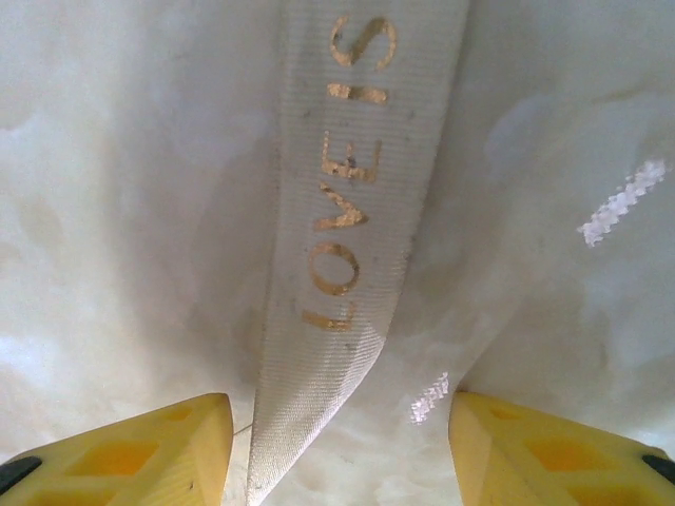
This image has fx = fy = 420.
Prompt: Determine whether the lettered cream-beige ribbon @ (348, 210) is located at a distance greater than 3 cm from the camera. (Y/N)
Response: Y

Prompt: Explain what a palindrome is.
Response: A palindrome is a word or phrase that reads the same forwards and backwards, such as "level".

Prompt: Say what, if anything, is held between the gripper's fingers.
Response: The fingers are open and don't appear to be holding anything.

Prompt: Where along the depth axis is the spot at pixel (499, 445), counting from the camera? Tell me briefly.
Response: Maybe 6.8 cm.

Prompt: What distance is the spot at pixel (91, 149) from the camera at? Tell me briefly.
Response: Maybe 7.0 cm.

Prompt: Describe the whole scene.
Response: A cream-coloured ribbon printed with the gold words "LOVE IS" runs down a pale, marbled surface and narrows to a point near the bottom. Two yellow gripper fingers reach in from the lower corners, and a couple of small whitish patches of glare show on the right.

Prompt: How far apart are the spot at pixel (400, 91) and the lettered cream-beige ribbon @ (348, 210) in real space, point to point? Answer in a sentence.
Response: I'd say 2.1 cm.

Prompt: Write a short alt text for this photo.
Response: A pale ribbon with gold lettering lies on a marbled surface between two yellow gripper fingers.

